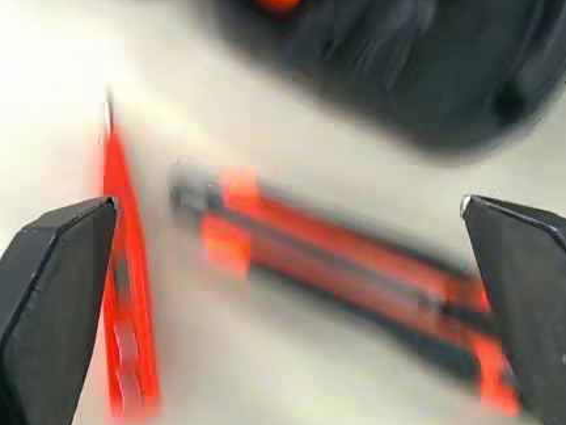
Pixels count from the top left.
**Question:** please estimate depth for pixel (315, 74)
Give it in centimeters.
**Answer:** 18.0 cm

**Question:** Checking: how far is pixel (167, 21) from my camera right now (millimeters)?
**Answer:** 190 mm

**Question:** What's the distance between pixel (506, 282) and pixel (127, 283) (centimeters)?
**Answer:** 11.1 cm

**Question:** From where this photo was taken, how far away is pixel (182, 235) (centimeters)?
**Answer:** 16.8 cm

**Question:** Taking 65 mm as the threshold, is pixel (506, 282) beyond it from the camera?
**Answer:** yep

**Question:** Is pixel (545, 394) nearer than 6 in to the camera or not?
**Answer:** yep

